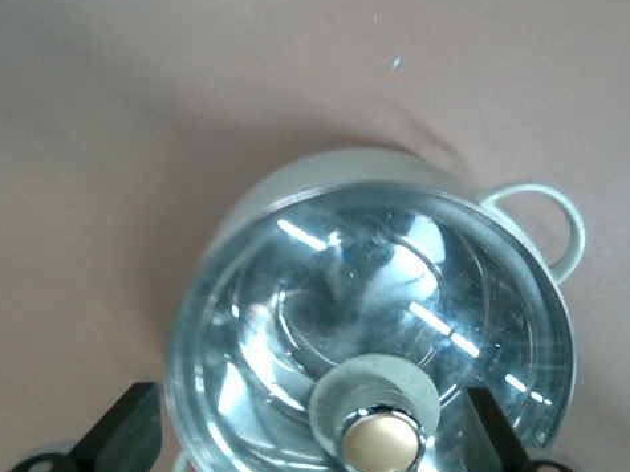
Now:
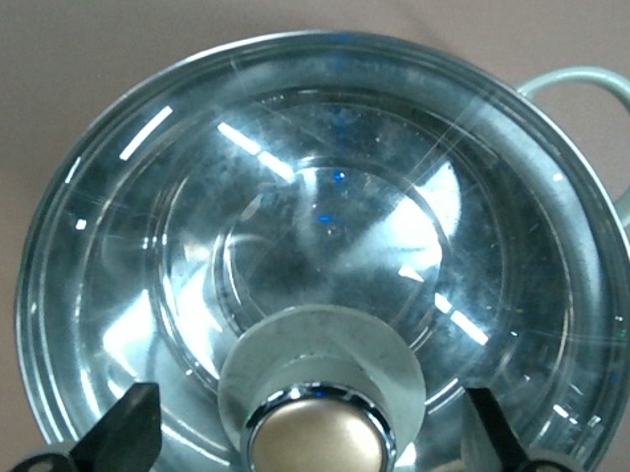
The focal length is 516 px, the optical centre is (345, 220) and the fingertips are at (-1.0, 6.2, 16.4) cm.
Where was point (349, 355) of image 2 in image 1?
[392, 384]
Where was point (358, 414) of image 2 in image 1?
[402, 420]
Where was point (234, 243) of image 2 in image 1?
[286, 300]
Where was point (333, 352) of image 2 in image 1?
[381, 382]
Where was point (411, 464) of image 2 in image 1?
[432, 446]
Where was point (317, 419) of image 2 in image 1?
[377, 426]
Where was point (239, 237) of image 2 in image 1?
[289, 296]
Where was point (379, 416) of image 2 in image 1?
[414, 420]
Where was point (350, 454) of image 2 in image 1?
[399, 444]
